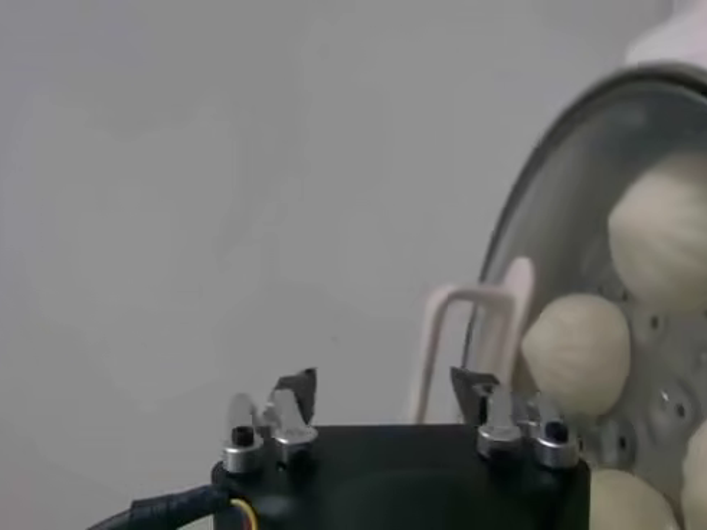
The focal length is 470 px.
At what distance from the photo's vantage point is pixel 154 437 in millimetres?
578

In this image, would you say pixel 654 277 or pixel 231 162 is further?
pixel 231 162

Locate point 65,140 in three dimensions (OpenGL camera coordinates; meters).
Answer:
(-0.334, 0.144, -0.550)

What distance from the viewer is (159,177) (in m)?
0.553

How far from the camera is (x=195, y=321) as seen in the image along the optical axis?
0.566m

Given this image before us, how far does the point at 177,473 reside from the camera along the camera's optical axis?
0.582 metres

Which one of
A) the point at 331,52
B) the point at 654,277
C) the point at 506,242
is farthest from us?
the point at 331,52

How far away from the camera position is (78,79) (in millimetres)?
544

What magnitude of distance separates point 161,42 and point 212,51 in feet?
0.191

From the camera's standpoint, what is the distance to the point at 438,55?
540 mm

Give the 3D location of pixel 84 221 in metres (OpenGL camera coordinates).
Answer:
(-0.317, 0.051, -0.558)

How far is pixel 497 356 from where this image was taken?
1.097 feet

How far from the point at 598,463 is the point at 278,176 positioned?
42.0cm

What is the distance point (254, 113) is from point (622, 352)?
0.447 metres

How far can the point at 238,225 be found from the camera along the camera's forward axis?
55.5 cm

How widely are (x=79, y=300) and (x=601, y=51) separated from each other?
2.226 ft

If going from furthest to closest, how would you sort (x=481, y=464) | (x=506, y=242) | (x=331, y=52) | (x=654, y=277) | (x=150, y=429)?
1. (x=150, y=429)
2. (x=331, y=52)
3. (x=506, y=242)
4. (x=654, y=277)
5. (x=481, y=464)

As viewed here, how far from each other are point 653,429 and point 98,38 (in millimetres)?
638

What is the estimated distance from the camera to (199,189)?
55.4 centimetres

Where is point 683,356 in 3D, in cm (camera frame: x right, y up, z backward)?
(16.6, -4.6, -23.3)

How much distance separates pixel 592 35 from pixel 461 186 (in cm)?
23.0

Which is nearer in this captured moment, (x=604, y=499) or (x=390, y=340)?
(x=604, y=499)

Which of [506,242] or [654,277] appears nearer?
[654,277]
